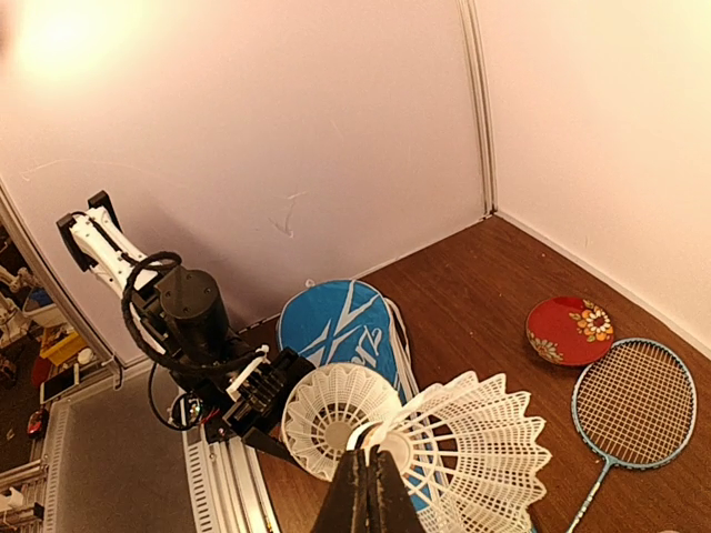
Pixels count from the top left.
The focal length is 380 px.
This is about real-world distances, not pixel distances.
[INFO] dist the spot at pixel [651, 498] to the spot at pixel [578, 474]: 11.4 cm
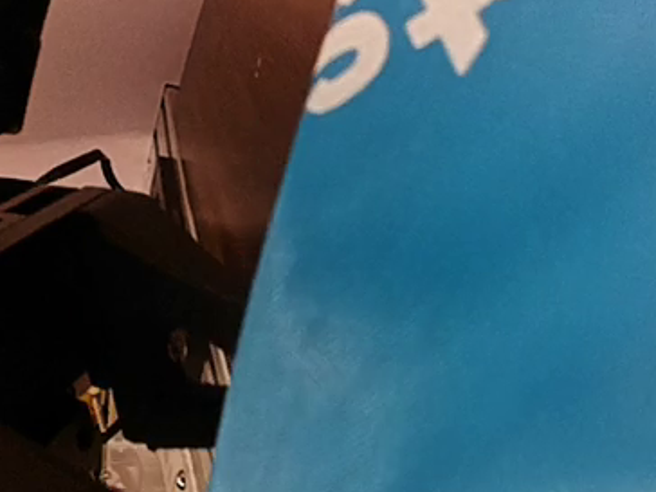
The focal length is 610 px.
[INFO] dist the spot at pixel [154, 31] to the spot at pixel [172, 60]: 3.2 cm
